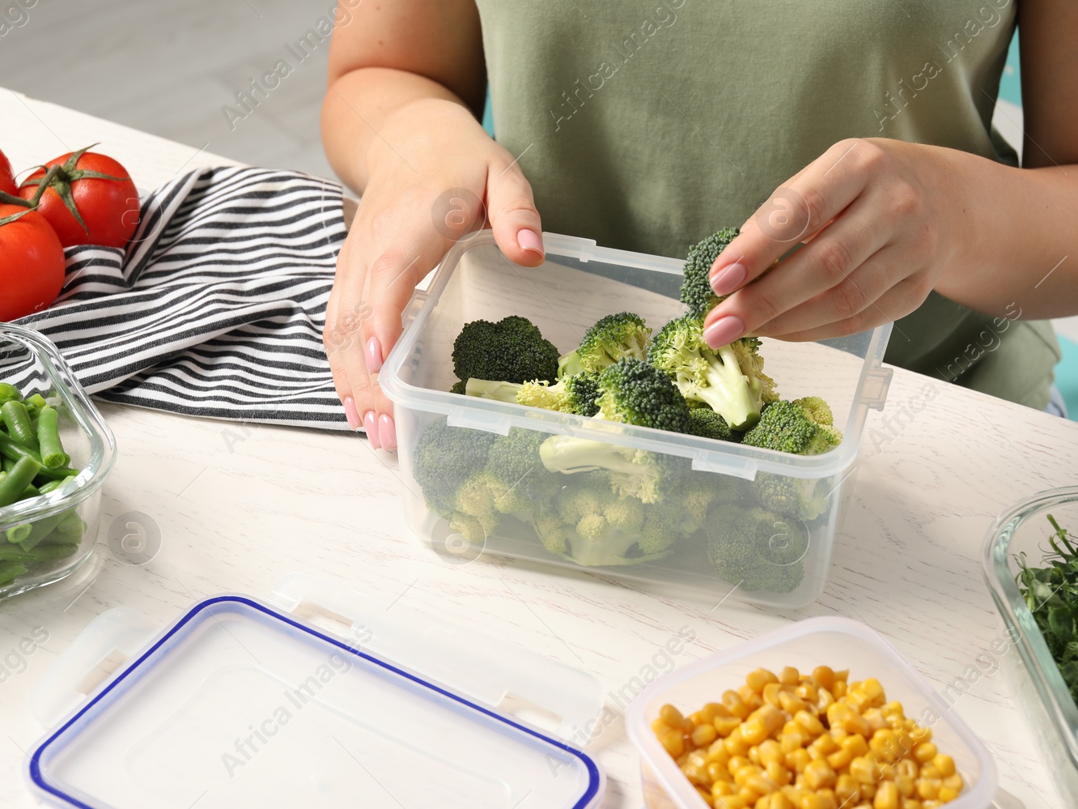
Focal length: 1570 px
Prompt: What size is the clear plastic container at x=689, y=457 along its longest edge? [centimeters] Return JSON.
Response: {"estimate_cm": 21.2}

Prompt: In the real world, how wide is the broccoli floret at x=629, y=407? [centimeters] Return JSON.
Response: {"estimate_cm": 4.8}

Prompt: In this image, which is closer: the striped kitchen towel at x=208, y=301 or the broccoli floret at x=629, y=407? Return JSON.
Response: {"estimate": "broccoli floret"}

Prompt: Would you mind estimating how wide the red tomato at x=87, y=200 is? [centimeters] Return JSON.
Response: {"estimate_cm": 6.4}

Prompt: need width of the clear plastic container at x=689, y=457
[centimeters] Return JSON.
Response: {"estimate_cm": 14.5}

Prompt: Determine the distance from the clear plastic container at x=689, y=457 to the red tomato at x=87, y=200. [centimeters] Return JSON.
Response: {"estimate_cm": 39.6}

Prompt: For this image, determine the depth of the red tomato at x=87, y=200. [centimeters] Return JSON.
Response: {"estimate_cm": 85.3}

